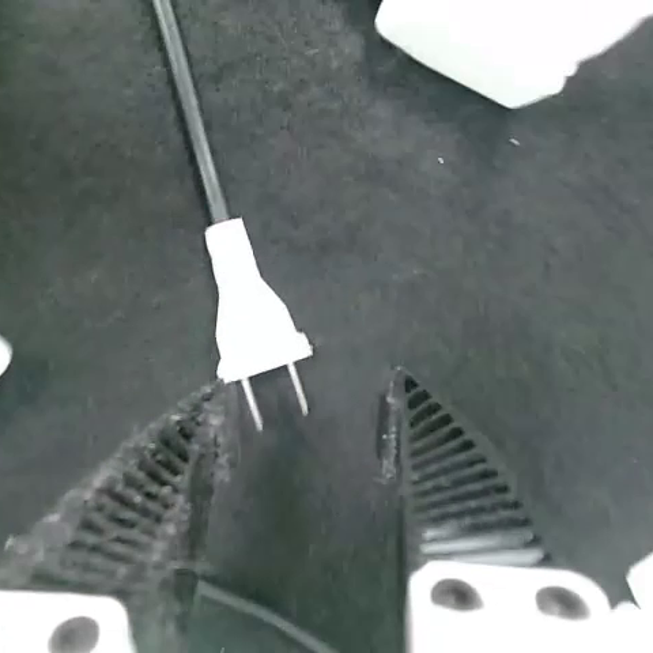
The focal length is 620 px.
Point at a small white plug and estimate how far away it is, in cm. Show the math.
Position in the image: (259, 339)
Edges: (218, 342), (285, 305)
Size in pixels = √((285 - 218)² + (342 - 305)²) = 77 px
Real size ≈ 2.1 cm
Distance from the camera = focal length × real size / size in pixels = 620 × 2.1 / 77 = 16.9 cm
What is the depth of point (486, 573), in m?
0.08
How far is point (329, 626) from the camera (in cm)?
18.4
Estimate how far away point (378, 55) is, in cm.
17.2
